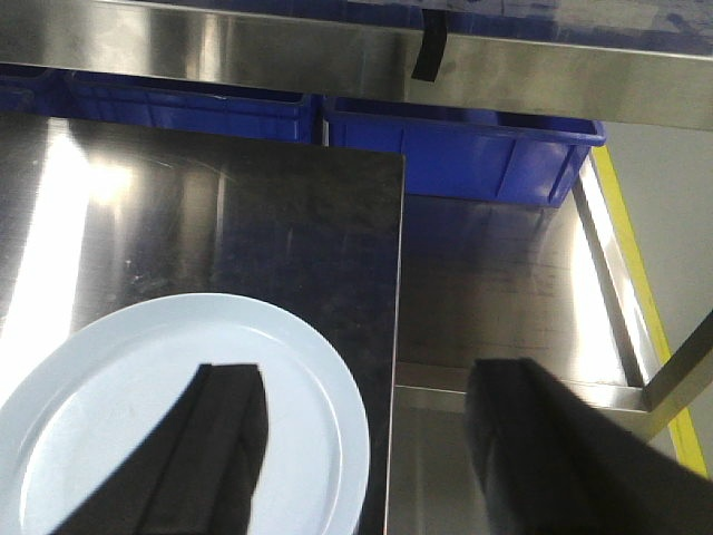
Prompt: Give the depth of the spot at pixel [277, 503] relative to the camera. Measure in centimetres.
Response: Its depth is about 27.0 centimetres.

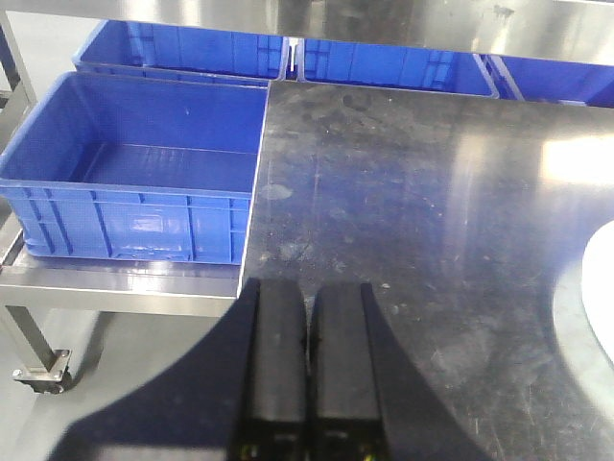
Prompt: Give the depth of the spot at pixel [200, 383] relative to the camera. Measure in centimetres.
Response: Its depth is about 7.6 centimetres.

